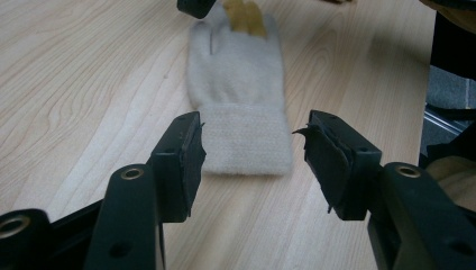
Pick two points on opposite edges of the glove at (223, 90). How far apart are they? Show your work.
True size: about 8.5 cm
Edge pixels: (189, 94), (281, 84)
Size in the image = sqrt((281 - 189)^2 + (94 - 84)^2) = 93 px
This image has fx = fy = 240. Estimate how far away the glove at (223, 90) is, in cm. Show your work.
Distance from the camera = focal length * true size / size in the image = 240 * 8.5 / 93 = 21.9 cm
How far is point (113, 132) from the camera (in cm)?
18.6
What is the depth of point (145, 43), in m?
0.23
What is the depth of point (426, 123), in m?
1.01
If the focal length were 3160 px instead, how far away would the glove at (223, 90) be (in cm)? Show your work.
Distance from the camera = focal length * true size / size in the image = 3160 * 8.5 / 93 = 288.8 cm
